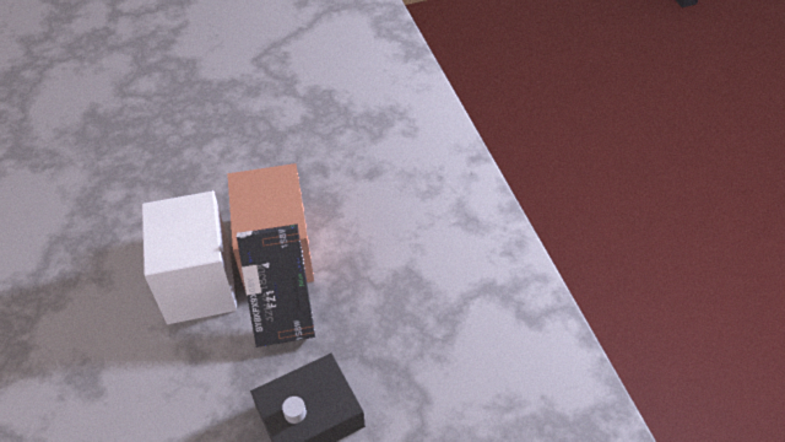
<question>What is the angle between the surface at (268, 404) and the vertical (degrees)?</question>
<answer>90</answer>
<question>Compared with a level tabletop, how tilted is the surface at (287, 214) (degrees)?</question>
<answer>0</answer>
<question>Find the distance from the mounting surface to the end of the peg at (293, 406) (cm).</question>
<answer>1.0</answer>
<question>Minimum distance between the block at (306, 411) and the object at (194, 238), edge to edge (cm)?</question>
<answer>8.1</answer>
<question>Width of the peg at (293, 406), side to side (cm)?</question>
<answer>1.4</answer>
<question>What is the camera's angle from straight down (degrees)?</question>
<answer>39</answer>
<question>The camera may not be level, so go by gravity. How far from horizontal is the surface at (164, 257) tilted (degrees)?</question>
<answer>0</answer>
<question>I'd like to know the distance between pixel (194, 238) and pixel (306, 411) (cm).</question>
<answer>14.8</answer>
